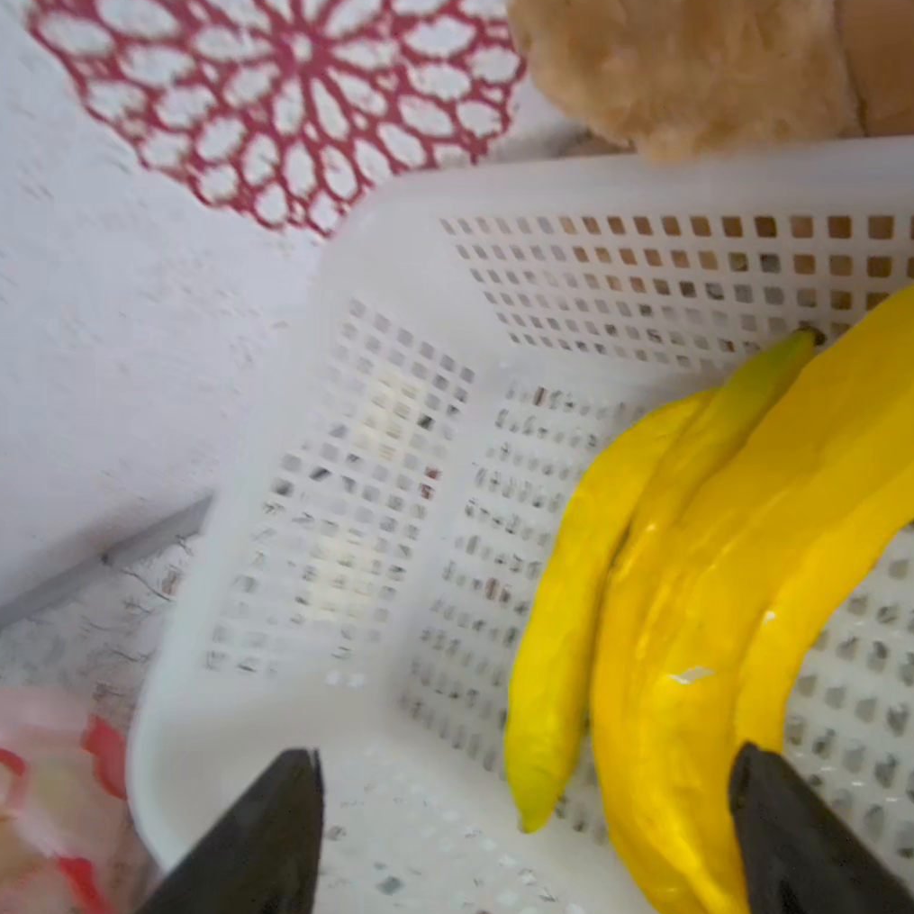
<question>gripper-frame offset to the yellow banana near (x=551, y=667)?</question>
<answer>0.7 centimetres right, 9.2 centimetres down, 11.4 centimetres forward</answer>
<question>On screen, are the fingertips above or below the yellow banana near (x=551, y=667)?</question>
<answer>Below</answer>
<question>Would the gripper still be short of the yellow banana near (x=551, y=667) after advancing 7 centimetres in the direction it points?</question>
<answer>Yep</answer>
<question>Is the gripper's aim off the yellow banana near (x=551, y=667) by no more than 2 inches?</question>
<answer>Nope</answer>
